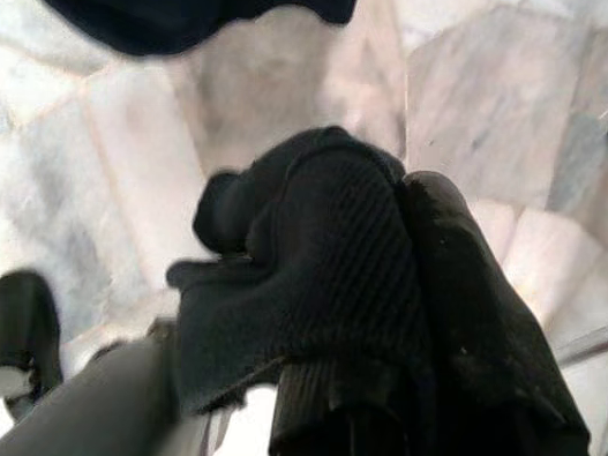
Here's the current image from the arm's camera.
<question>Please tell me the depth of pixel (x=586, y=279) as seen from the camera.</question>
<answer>71.1 cm</answer>
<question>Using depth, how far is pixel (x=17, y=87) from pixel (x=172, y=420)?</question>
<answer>65.0 cm</answer>
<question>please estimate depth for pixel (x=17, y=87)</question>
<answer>61.5 cm</answer>
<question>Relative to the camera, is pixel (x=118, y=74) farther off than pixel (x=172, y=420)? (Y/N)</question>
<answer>Y</answer>
